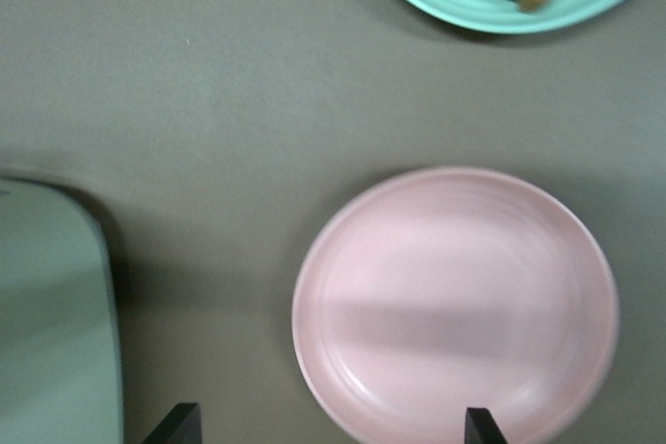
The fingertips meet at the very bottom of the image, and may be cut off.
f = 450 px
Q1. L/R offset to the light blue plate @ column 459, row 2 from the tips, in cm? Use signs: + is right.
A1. +6

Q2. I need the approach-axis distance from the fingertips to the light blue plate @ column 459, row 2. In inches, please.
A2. 4

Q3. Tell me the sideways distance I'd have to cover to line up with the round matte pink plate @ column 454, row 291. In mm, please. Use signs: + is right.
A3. +70

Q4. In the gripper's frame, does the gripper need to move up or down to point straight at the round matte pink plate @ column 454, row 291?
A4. up

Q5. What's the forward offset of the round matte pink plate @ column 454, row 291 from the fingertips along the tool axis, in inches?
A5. 5

